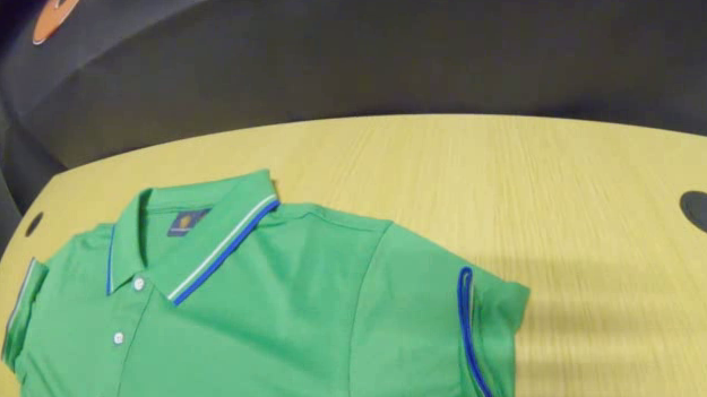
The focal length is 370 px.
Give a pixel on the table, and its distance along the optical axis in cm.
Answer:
(665,313), 12.5 cm

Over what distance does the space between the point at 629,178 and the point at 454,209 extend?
148mm

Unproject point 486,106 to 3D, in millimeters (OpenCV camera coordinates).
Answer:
(124, -107, 333)

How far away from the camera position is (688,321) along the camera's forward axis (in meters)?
0.116

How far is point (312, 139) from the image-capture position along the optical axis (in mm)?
350

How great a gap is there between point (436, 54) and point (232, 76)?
21.5 centimetres

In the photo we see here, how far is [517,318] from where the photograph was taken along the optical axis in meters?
0.153

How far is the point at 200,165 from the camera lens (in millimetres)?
369

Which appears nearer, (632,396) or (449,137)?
(632,396)

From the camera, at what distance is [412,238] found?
0.214 metres

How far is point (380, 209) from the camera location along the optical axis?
24.2 cm

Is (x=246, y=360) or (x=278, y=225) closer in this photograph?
(x=246, y=360)

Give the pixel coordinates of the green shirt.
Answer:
(235, 348)

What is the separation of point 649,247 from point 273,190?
27.1 centimetres

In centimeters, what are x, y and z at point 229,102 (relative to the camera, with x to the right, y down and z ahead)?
(-15.3, -12.7, 38.9)

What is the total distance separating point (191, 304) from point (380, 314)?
0.412 feet

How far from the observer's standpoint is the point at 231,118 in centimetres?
40.7

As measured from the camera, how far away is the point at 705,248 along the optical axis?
0.149 m

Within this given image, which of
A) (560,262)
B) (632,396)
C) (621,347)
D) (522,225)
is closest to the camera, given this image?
(632,396)
